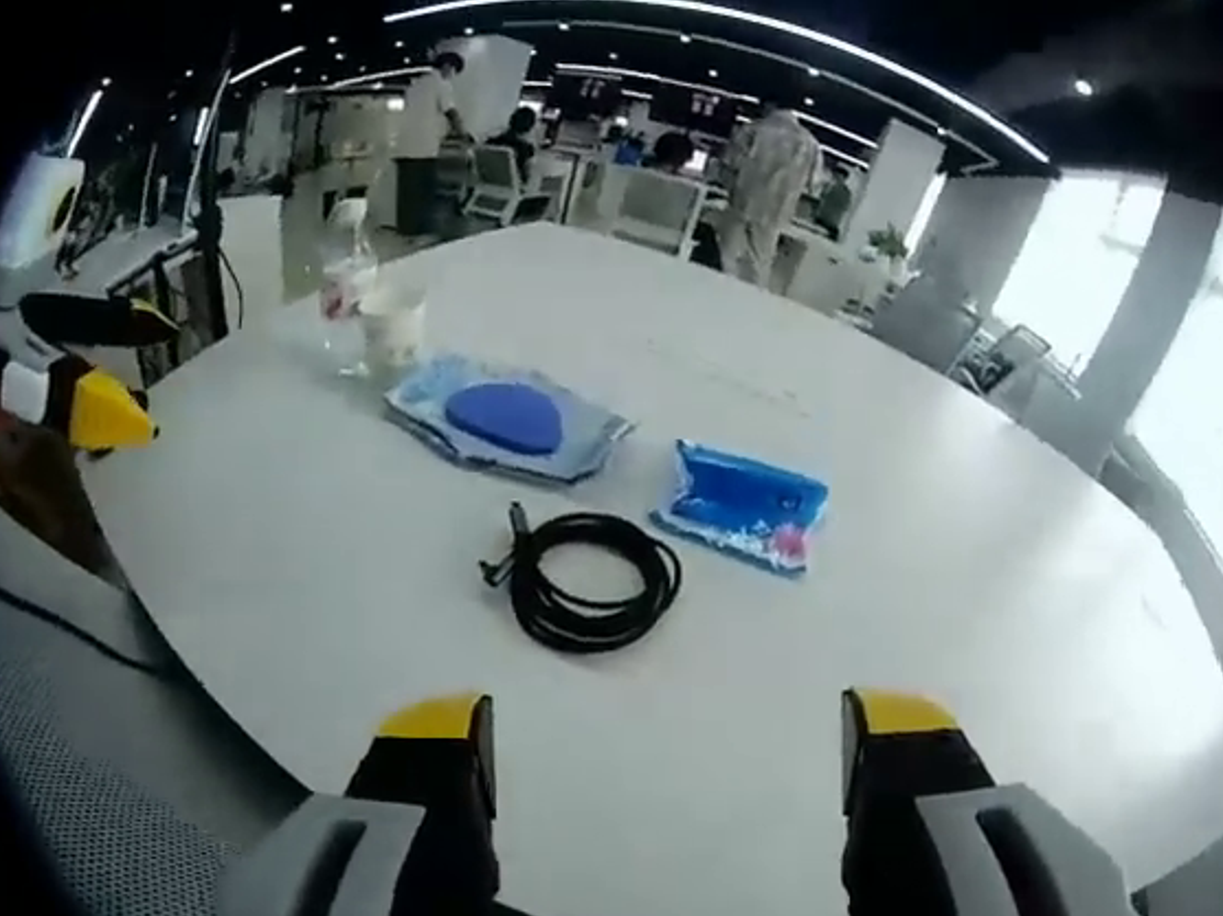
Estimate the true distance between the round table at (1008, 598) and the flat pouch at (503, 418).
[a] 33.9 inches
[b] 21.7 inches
b
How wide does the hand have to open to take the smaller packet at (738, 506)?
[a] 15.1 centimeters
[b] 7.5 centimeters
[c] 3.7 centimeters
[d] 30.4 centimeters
b
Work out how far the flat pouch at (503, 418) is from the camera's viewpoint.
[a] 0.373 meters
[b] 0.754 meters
a
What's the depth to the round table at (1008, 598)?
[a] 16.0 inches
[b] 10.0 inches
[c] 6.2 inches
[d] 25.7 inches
a
